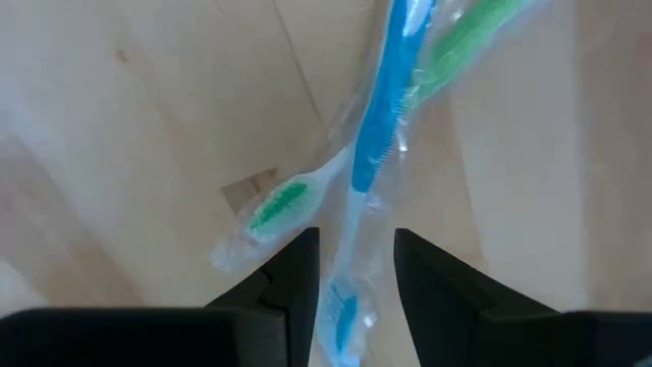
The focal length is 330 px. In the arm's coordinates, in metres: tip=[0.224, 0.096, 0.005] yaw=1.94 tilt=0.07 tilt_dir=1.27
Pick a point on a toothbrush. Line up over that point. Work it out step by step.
Toothbrush: at (338, 312)
Spot straight below the gripper: (350, 211)
Error right in the picture ≈ -0.003 m
Error up in the picture ≈ -0.051 m
Picture right, in the arm's axes = (cos(yaw), sin(yaw)) = (cos(1.94), sin(1.94)) = (-0.361, 0.933)
Picture up, in the arm's axes = (-sin(yaw), cos(yaw)) = (-0.933, -0.361)
Move = error right × picture right + error up × picture up = -0.003 × (-0.361, 0.933) + (-0.051) × (-0.933, -0.361) = (0.049, 0.016) m
Target = tip + move = (0.224, 0.096) + (0.049, 0.016) = (0.273, 0.112) m
Distance to move = √(0.049² + 0.016²) = 0.052 m
Lined up before the move (within 0.02 m)? 0.052 ≥ 0.02, so no
